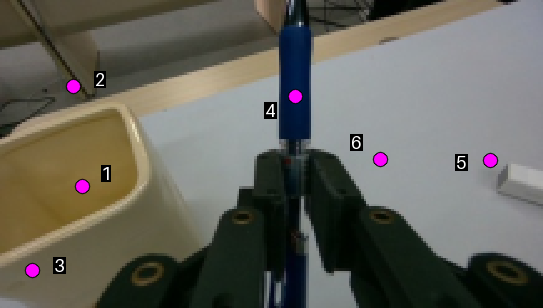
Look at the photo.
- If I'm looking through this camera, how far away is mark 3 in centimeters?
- The depth is 11.0 centimeters.
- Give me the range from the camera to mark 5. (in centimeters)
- It's roughly 25.6 centimeters from the lens.
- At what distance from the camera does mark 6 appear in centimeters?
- I'd say 26.3 centimeters.
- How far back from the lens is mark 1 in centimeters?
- Mark 1 sits about 18.4 centimeters away.
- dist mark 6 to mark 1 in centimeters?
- Roughly 24.4 centimeters.
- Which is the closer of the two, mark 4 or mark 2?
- That would be mark 4.
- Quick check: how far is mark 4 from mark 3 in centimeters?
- About 12.3 centimeters.
